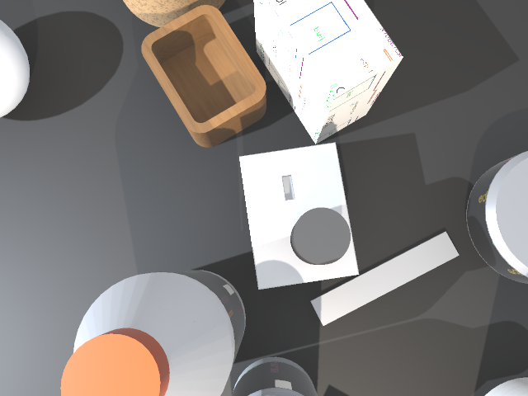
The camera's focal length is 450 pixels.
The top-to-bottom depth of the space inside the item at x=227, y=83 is 1.1 inches.
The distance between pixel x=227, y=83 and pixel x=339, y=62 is 4.2 inches.
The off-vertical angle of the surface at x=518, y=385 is 2 degrees.
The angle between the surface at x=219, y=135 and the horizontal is 90 degrees.
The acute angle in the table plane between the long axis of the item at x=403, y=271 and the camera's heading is 67 degrees.
